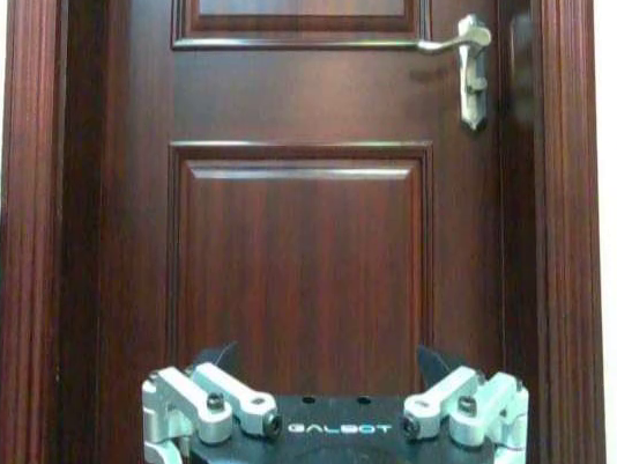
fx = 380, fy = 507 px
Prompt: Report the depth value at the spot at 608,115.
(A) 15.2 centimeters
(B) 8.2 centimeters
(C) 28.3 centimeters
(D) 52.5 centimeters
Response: D

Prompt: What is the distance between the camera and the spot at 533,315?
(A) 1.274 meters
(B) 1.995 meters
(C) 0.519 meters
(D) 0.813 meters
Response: C

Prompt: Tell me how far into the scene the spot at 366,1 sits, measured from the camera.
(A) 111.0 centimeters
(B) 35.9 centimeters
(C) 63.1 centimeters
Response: C

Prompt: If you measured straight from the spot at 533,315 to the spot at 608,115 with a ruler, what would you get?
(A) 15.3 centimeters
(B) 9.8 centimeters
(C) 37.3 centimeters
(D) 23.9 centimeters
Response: D

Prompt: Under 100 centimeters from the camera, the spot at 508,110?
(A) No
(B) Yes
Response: B

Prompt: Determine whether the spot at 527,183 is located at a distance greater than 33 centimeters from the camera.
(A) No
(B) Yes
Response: B

